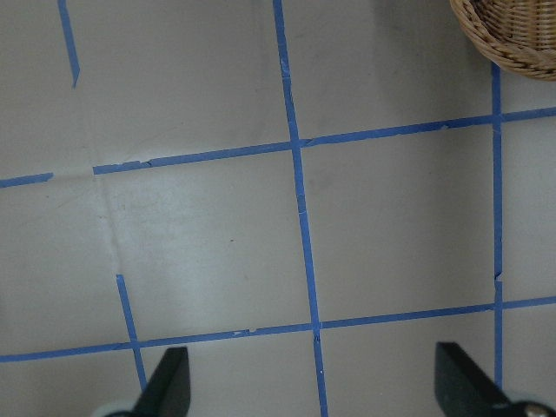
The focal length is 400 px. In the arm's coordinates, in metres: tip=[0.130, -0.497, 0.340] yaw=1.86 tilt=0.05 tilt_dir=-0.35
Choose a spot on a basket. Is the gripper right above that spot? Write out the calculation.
Basket: at (512, 32)
Spot straight below the gripper: (298, 213)
Error right in the picture ≈ 0.237 m
Error up in the picture ≈ 0.200 m
Picture right, in the arm's axes = (cos(yaw), sin(yaw)) = (cos(1.86), sin(1.86)) = (-0.285, 0.958)
Picture up, in the arm's axes = (-sin(yaw), cos(yaw)) = (-0.958, -0.285)
Move = error right × picture right + error up × picture up = 0.237 × (-0.285, 0.958) + 0.200 × (-0.958, -0.285) = (-0.259, 0.170) m
Target = tip + move = (0.130, -0.497) + (-0.259, 0.170) = (-0.129, -0.327) m
Length of the move = √((-0.259)² + 0.170²) = 0.310 m
Lined up (within 0.02 m)? 0.310 ≥ 0.02, so no
